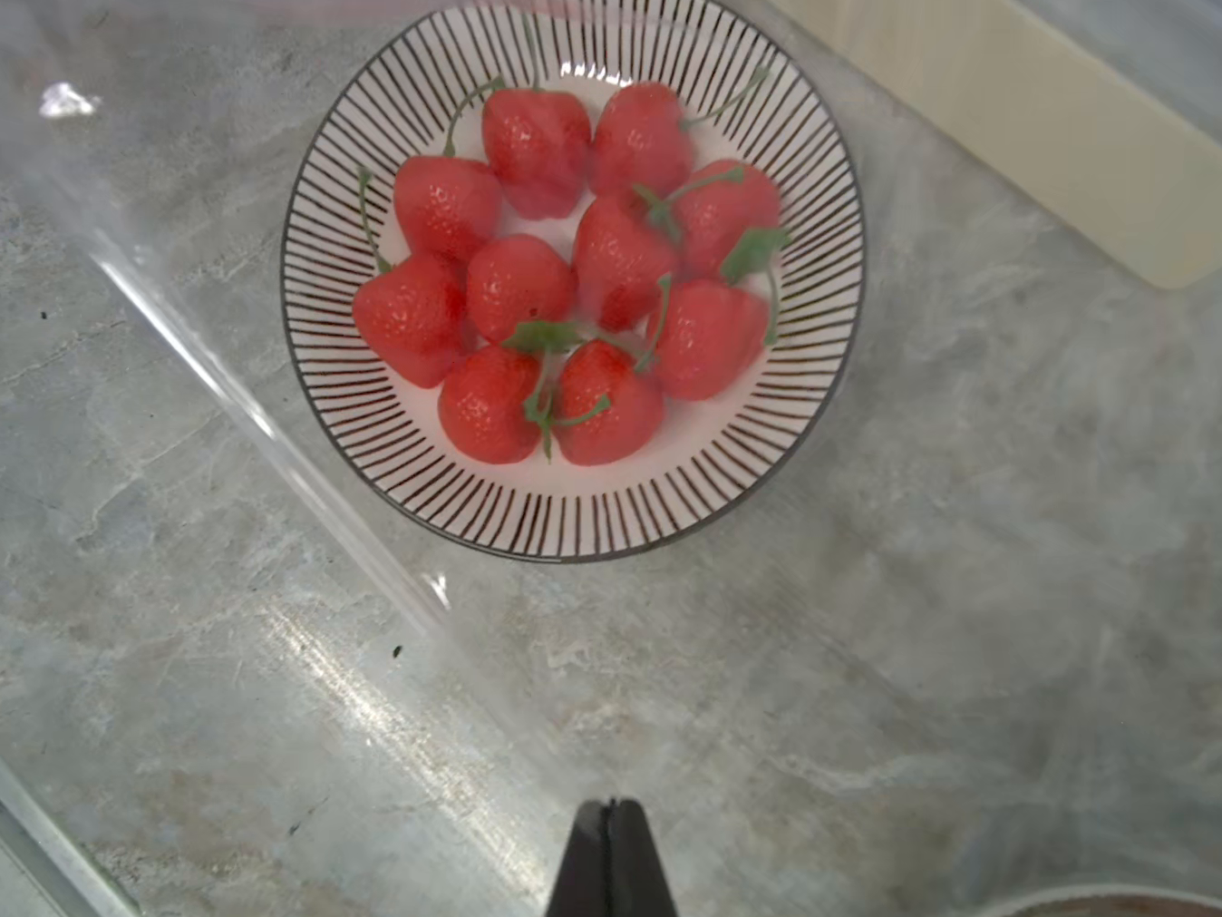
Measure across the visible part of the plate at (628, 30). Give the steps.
Physical size ≈ 20.6 cm
Opposite edges: (282, 266), (865, 266)
Apparent size = 865 − 282 = 583 px
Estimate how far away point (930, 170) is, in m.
0.255
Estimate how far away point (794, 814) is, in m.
0.222
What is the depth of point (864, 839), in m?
0.220
